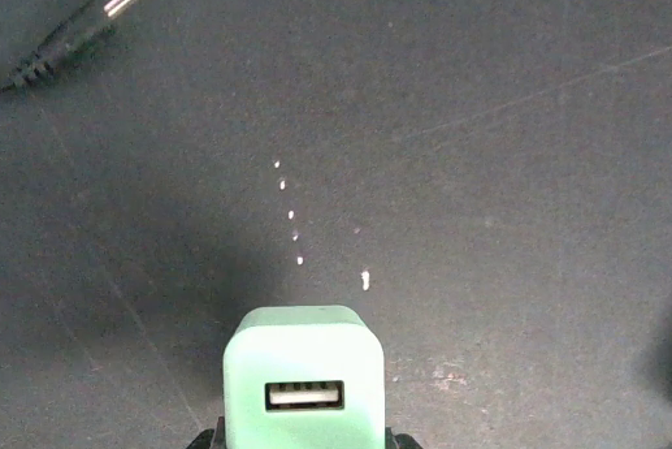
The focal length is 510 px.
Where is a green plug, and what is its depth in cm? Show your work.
Pixel: (304, 365)
Edge pixels: (227, 440), (384, 435)
Span in pixels = √((384 - 227)² + (440 - 435)²) = 157 px
Physical span ≈ 2.6 cm
Depth = focal length × physical span / span in pixels = 510 × 2.6 / 157 = 8.4 cm
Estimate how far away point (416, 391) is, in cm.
15.9
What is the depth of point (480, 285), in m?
0.161
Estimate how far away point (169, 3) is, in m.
0.127
